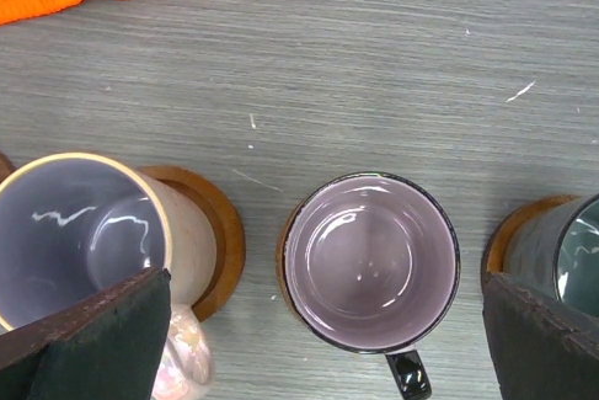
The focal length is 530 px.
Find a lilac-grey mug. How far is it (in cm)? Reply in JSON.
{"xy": [368, 241], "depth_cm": 34.6}
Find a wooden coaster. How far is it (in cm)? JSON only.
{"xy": [228, 256], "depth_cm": 34.0}
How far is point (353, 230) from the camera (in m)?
0.347
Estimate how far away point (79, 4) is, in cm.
36.2
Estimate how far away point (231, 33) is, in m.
0.365
